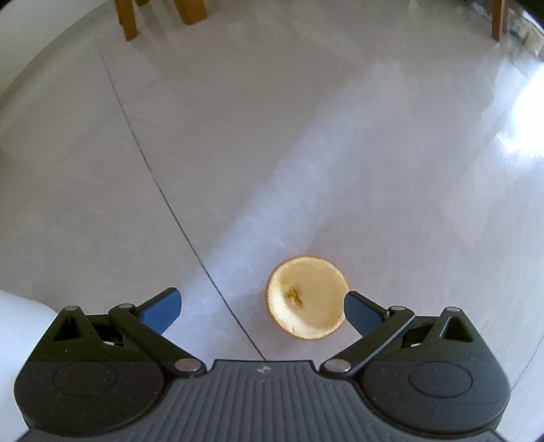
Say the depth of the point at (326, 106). Approximately 32.3 centimetres.
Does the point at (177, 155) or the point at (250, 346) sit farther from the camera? My answer is the point at (177, 155).
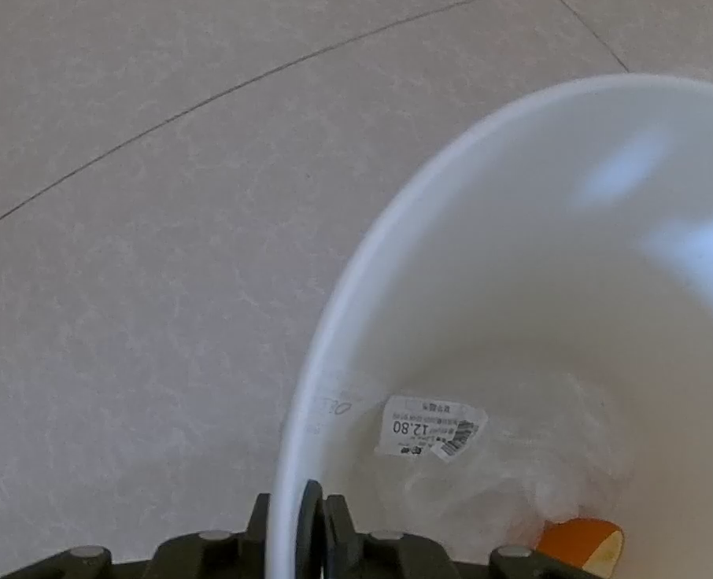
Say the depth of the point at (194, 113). Approximately 36.8 centimetres.
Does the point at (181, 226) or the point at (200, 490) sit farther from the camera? My answer is the point at (181, 226).
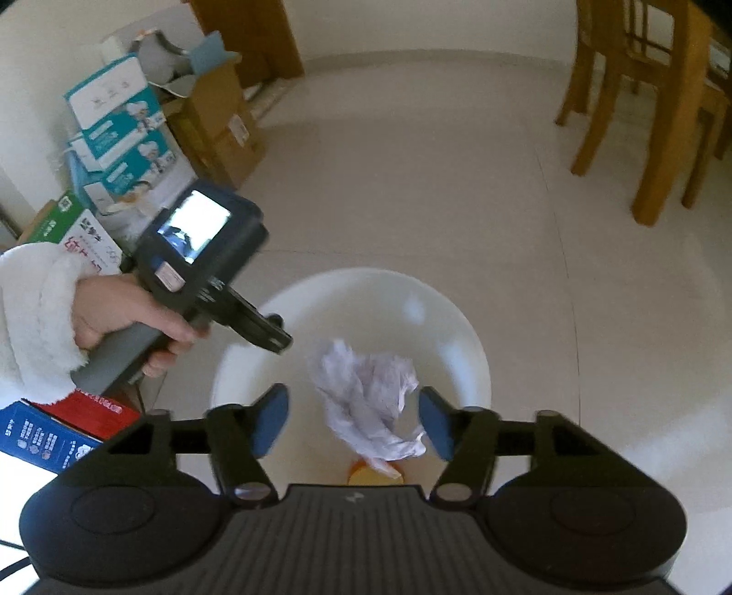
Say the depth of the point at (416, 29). Approximately 125.4 centimetres.
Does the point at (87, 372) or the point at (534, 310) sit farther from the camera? My answer is the point at (534, 310).
